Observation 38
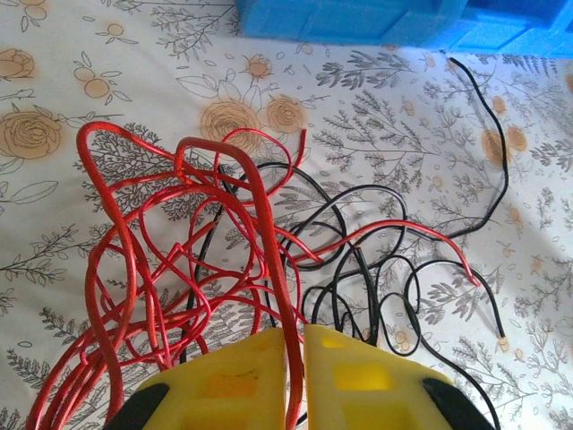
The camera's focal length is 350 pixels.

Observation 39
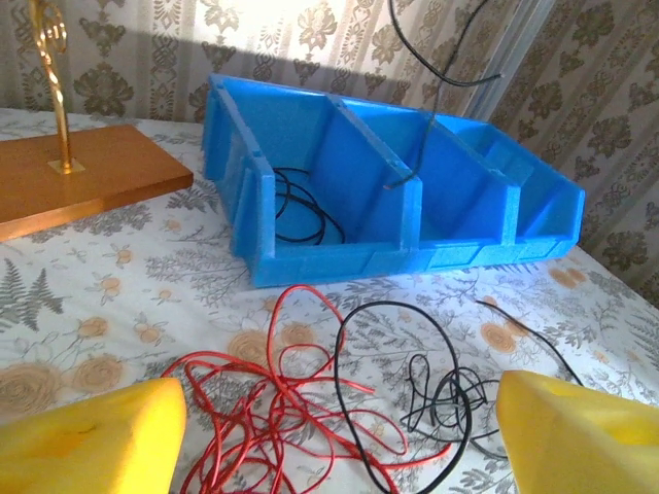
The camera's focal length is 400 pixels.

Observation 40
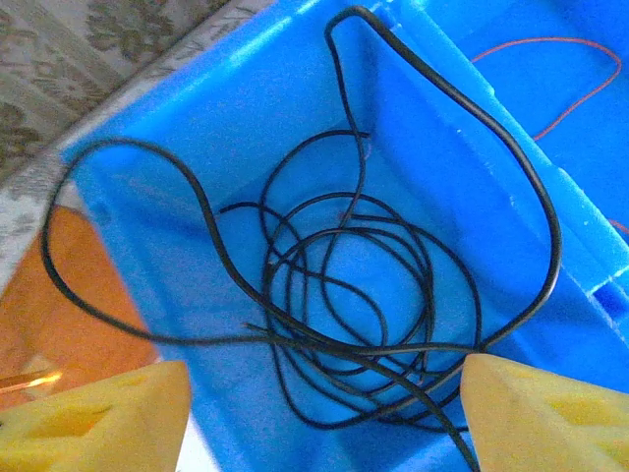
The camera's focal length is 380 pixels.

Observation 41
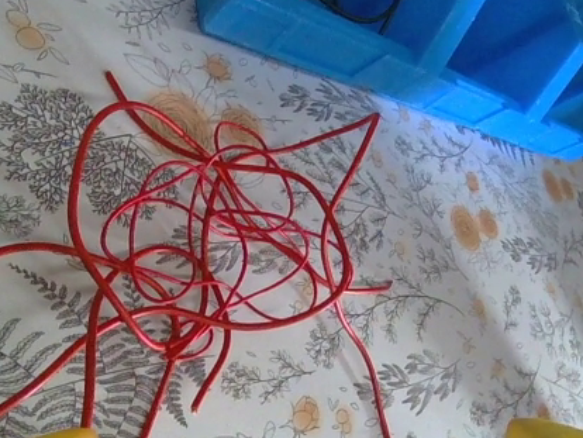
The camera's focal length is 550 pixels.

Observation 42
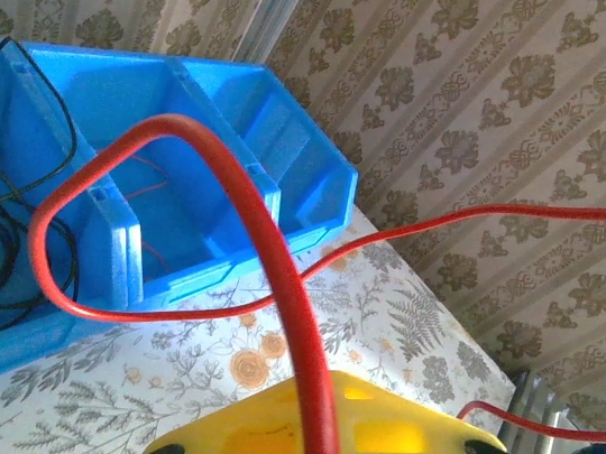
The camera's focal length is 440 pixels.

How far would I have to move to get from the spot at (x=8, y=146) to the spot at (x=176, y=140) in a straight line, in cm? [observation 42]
15.8 cm
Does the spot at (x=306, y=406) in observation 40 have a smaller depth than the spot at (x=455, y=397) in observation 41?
yes
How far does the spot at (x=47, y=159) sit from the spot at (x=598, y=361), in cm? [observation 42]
72.5 cm
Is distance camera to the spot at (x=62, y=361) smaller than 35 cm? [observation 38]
yes
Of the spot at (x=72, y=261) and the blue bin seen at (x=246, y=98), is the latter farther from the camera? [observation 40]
no
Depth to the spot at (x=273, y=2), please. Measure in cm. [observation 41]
28.3 cm
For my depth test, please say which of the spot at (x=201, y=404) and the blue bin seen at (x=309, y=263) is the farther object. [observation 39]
the blue bin seen at (x=309, y=263)
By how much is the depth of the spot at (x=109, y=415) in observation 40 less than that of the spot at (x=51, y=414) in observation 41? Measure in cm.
13.2 cm
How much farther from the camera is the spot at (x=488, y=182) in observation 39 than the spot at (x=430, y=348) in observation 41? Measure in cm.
11.5 cm
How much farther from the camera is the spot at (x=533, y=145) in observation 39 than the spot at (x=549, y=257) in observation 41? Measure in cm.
25.7 cm
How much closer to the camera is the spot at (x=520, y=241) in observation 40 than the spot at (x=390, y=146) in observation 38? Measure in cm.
12.8 cm
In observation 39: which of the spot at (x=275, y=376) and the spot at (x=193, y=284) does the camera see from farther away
the spot at (x=193, y=284)
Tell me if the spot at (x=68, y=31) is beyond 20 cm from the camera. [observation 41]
yes
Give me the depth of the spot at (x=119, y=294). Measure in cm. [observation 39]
31.5 cm
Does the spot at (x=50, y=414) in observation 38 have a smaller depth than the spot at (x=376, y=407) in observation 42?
no
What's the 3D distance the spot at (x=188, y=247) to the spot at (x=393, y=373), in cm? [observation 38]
14.1 cm
